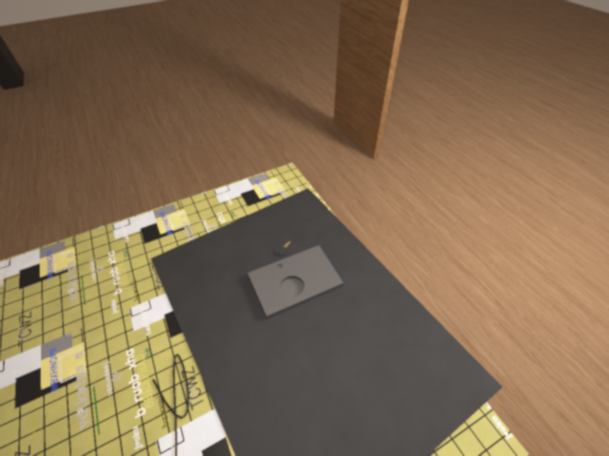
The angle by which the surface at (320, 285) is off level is 0 degrees.
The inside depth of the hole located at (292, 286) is 1 cm.
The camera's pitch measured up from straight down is 41 degrees.
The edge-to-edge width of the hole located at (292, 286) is 5 cm.
